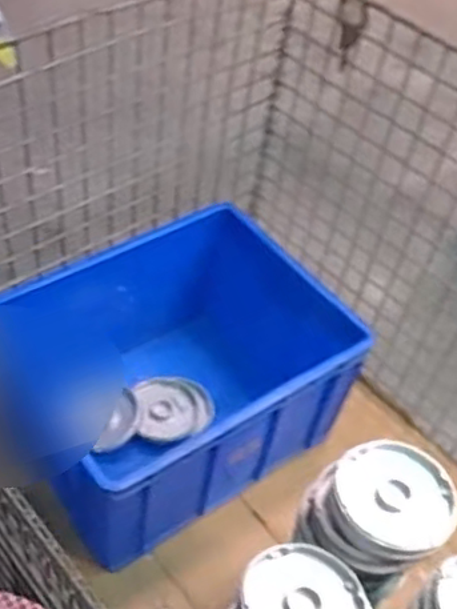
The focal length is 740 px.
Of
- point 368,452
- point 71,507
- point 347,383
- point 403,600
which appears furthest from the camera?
point 347,383

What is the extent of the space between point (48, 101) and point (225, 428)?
1.713ft

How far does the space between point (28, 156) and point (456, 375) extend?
2.722 feet

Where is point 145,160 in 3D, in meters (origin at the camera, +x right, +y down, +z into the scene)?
(-0.137, -0.234, 1.235)

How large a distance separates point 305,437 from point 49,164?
67.5 cm

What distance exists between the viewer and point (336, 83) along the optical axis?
4.135 feet

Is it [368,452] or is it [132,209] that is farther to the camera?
[132,209]

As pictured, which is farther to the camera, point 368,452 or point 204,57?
point 204,57

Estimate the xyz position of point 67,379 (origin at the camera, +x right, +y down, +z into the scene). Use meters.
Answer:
(-0.283, 0.131, 1.279)

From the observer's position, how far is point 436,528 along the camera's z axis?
853 mm

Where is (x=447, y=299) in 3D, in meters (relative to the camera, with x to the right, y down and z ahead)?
(0.373, -0.006, 1.314)

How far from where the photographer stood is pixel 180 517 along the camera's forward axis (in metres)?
1.25

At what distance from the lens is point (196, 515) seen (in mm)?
1275

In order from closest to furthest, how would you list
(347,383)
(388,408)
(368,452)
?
(368,452), (347,383), (388,408)

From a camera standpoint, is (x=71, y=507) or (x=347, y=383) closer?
(x=71, y=507)

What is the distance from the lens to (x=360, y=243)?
1.39 meters

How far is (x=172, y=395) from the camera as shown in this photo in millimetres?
1413

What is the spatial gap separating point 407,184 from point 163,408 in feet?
1.90

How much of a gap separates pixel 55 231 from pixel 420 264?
621 millimetres

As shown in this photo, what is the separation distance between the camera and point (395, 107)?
3.936 ft

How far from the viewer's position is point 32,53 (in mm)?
971

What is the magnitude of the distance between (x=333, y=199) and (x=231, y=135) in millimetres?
220

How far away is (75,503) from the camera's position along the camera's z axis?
1.15 meters
